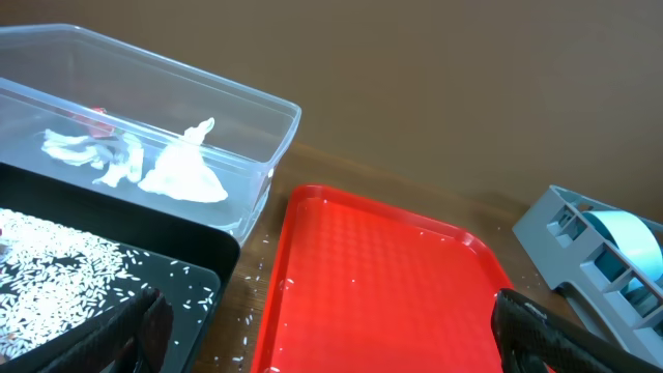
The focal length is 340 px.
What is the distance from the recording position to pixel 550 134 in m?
0.599

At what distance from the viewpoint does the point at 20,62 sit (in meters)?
0.363

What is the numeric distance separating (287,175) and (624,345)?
456 millimetres

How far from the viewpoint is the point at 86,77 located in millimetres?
422

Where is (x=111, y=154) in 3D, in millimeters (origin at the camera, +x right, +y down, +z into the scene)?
(-217, -32, 327)

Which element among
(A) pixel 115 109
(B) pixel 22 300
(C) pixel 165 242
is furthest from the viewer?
(A) pixel 115 109

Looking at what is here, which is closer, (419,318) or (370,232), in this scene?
(419,318)

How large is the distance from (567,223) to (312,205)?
38.4cm

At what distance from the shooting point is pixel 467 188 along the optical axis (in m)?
0.654

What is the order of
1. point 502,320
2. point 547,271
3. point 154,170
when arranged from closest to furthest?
point 502,320
point 154,170
point 547,271

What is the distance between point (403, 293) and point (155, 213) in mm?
259

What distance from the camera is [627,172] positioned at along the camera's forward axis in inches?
24.99

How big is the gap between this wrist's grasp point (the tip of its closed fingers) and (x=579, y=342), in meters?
0.058

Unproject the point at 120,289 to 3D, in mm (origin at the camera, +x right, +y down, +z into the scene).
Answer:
(-166, 79, 260)

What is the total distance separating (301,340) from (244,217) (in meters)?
0.144

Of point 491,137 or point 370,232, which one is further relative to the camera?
point 491,137

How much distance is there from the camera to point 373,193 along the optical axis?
547mm

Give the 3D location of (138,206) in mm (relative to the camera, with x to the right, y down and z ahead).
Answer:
(-165, 16, 284)

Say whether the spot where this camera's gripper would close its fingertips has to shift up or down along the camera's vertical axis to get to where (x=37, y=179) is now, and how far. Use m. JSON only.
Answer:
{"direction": "up", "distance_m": 0.040}

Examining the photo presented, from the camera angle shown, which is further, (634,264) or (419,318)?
(634,264)

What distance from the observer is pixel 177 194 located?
35.7cm

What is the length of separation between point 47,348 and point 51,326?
21.9 cm

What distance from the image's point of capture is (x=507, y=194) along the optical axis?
0.659 m

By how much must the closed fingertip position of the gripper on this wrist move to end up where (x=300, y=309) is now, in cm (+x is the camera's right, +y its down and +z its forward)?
(-2.8, 7.6, 20.9)

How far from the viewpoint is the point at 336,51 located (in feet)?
1.769

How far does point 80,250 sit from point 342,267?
241 millimetres

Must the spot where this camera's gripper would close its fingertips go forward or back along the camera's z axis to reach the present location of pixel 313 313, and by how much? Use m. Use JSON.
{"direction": "forward", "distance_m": 0.210}
